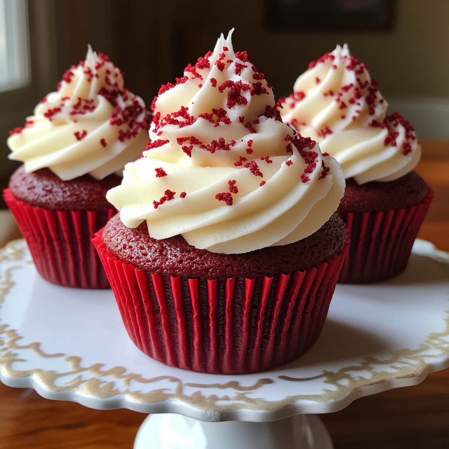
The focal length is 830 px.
1. Can I get the width of the cream cheese frosting at column 227, row 164, in millimetres?
54 millimeters
2. will need to grip the cupcake at column 223, row 226, how wide is it
(Unit: millimetres)
65 millimeters
3. I need the length of the cupcake at column 223, row 226. (Unit: millimetres)
91 millimeters
4. Where along the depth axis is the cupcake at column 223, row 226, counting from the camera, in millimetres?
214 millimeters
